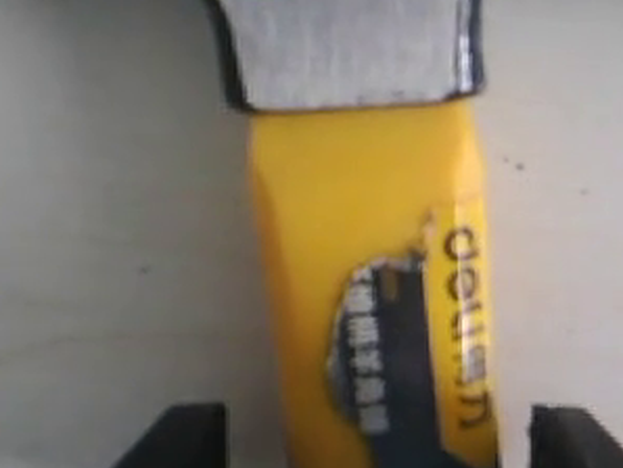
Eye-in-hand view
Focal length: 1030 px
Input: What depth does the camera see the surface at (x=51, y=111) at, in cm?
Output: That's 12.6 cm.
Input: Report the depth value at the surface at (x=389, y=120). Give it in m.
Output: It's 0.100 m away.
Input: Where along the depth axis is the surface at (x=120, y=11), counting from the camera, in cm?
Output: 12.2 cm, roughly.
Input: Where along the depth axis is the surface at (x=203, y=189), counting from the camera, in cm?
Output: Roughly 12.7 cm.
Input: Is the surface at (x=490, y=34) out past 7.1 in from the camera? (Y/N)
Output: N.
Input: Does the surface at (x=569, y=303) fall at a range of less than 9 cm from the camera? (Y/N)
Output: N.
